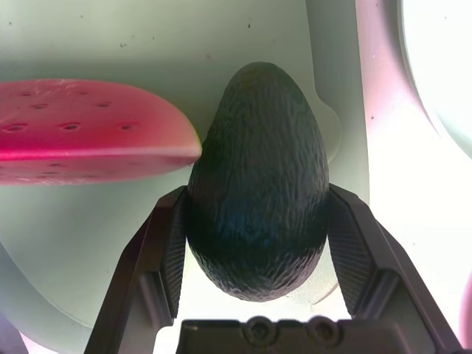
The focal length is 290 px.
The avocado, length end to end, in centimetres? No need to be exact. Just the number.
10
Do you know how wide the avocado is, in centimetres? No need to be exact. Just the number.
6
How far back from the lens is the avocado, in centimetres? No need to be exact. Just the number.
10
